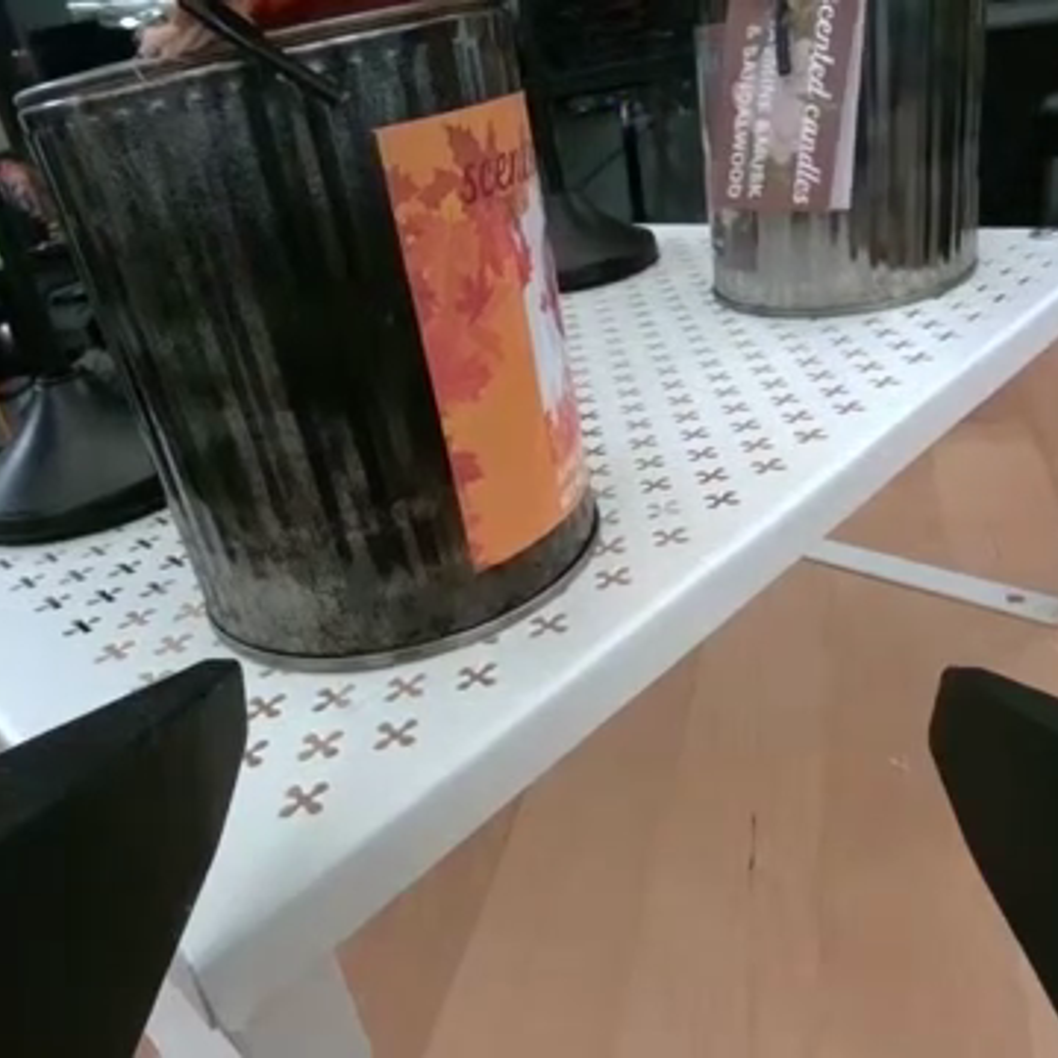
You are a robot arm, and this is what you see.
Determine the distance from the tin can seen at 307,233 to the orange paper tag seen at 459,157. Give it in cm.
2.3 centimetres.
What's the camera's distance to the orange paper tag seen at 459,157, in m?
0.125 metres.
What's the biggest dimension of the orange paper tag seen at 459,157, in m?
0.063 metres.
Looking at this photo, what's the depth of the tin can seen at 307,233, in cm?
12.1 centimetres.
